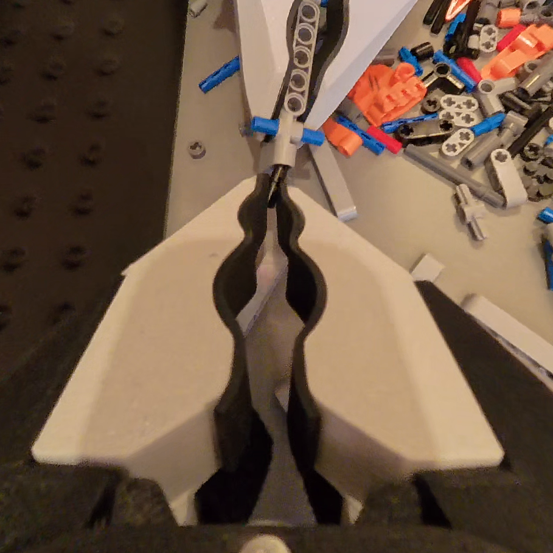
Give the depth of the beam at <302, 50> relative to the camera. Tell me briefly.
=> The beam at <302, 50> sits about 15.3 cm away.
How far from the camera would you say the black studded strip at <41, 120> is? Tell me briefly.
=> Maybe 19.8 cm.
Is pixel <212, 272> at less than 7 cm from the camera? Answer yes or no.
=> No.
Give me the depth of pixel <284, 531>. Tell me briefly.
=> It's about 5.6 cm away.
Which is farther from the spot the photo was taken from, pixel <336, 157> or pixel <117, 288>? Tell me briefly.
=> Pixel <336, 157>.
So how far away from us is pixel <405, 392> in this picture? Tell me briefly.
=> Somewhere near 7.5 cm.
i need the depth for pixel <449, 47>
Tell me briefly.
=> It's roughly 21.2 cm from the lens.
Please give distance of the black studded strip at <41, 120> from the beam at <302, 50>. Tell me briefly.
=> About 11.6 cm, straight-line.
